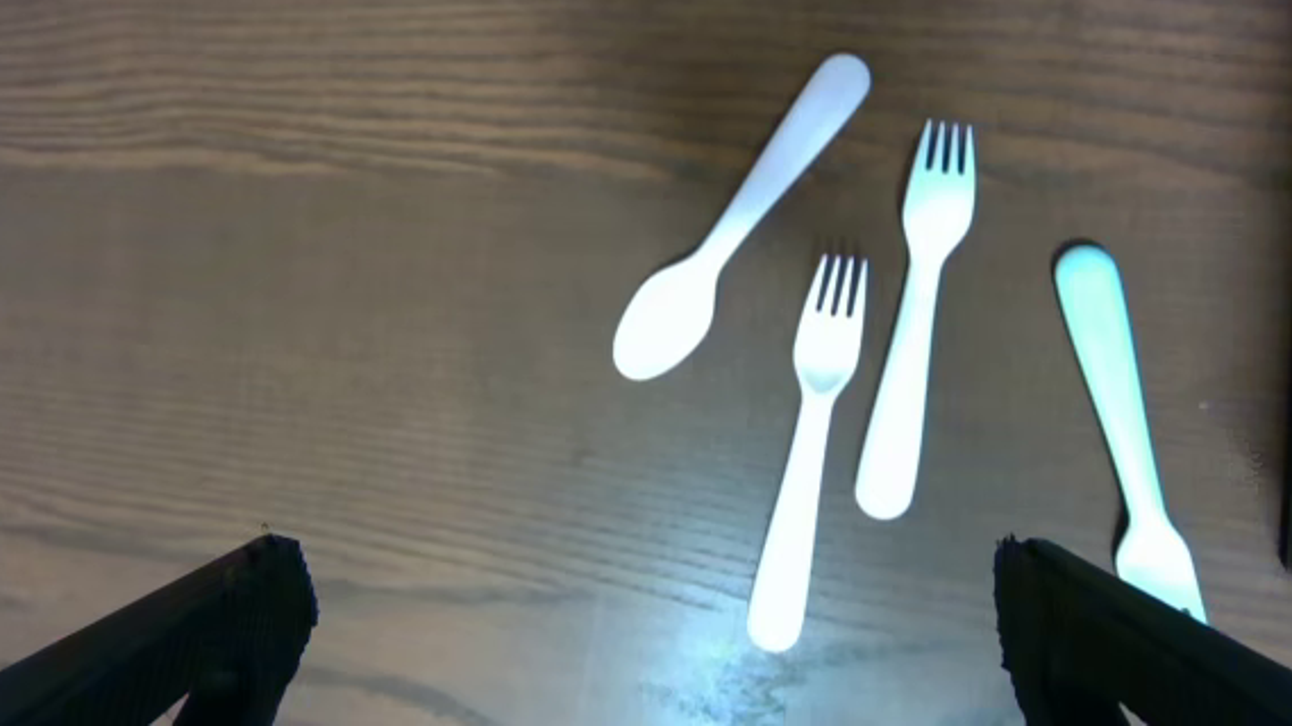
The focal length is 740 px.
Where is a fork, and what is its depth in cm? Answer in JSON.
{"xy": [832, 318], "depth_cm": 30.0}
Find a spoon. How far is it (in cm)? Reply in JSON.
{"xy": [666, 321], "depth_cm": 31.1}
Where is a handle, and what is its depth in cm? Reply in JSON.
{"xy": [782, 579], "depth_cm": 30.0}
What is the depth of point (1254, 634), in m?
0.269
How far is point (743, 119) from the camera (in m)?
0.313
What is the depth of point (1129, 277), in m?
0.282
